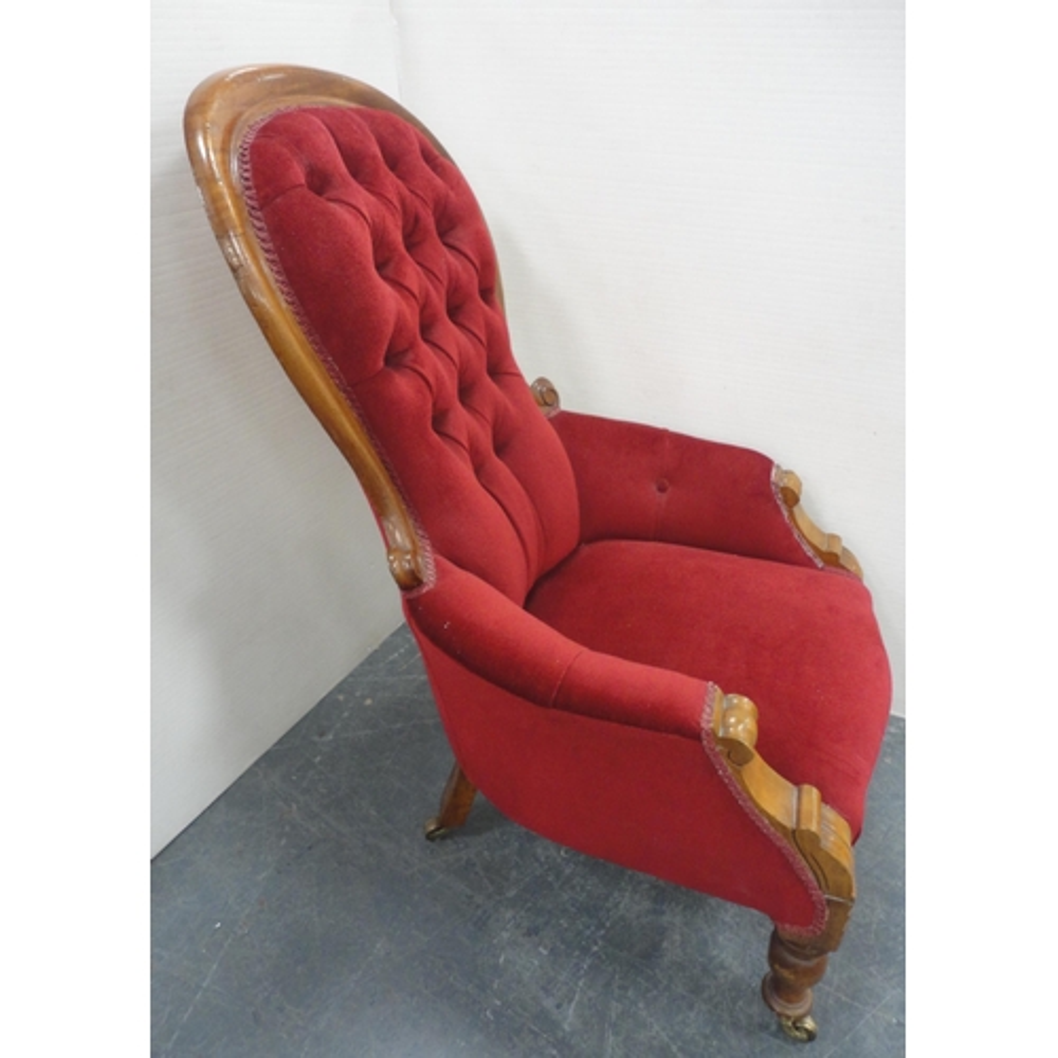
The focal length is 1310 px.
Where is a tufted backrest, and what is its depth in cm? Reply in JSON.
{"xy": [413, 331], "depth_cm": 147.2}
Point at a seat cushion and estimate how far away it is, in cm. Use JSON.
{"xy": [743, 646], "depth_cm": 150.8}
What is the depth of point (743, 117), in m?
1.648
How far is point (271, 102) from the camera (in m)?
1.402
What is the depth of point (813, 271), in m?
1.699
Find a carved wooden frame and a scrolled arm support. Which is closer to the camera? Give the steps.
Carved wooden frame: at (396, 523), depth ≈ 145.8 cm
Scrolled arm support: at (807, 843), depth ≈ 131.9 cm
Compare the depths: 131.9 < 145.8
Closer to the camera: scrolled arm support
